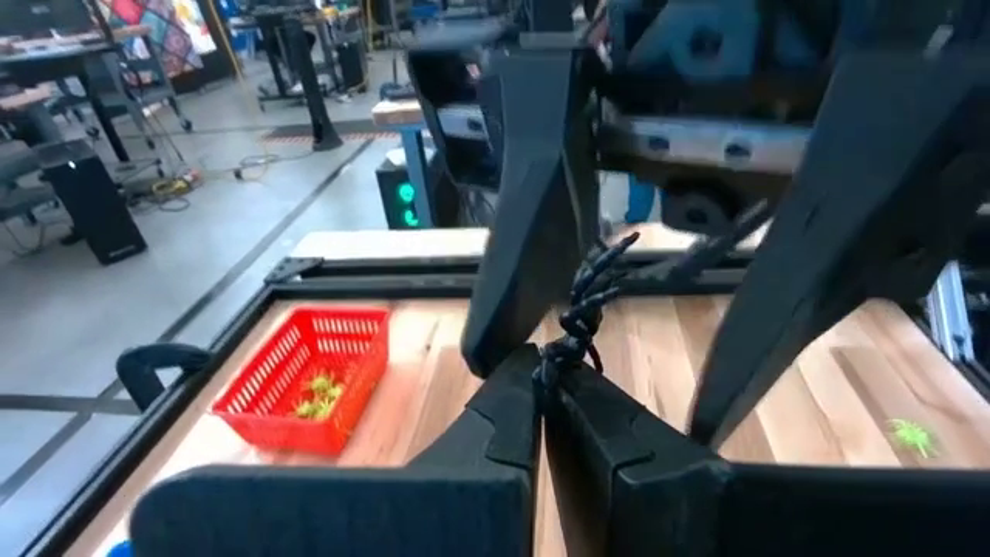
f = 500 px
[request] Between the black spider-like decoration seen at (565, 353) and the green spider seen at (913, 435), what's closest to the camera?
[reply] the black spider-like decoration
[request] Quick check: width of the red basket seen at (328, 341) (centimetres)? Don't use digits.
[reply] sixteen centimetres
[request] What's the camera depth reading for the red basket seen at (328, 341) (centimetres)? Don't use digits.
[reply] fifty-four centimetres
